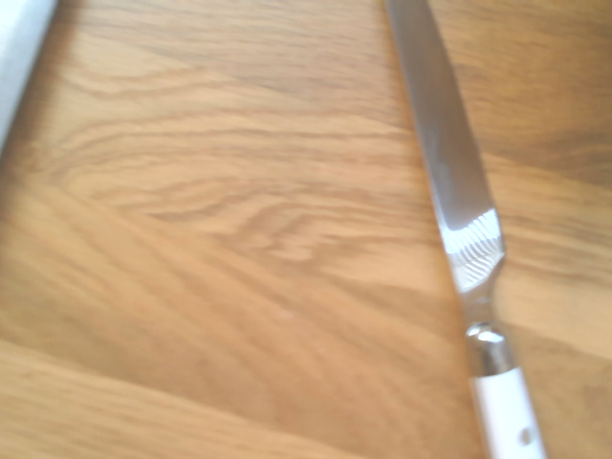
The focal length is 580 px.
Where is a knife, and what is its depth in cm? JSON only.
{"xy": [466, 215], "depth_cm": 17.6}
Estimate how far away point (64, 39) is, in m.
0.182
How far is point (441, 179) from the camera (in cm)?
17.8
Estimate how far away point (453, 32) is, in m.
0.180
